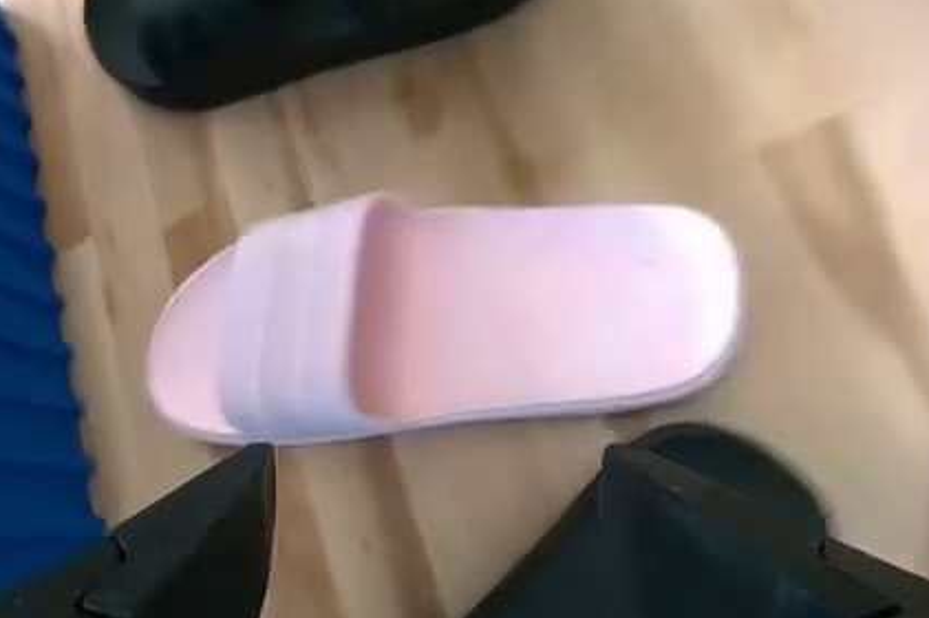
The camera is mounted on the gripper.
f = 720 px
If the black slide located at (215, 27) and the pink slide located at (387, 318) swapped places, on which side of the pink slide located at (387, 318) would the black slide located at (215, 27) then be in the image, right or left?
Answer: right
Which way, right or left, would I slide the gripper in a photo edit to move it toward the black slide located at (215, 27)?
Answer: left
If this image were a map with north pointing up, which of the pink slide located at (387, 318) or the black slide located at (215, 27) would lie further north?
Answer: the black slide
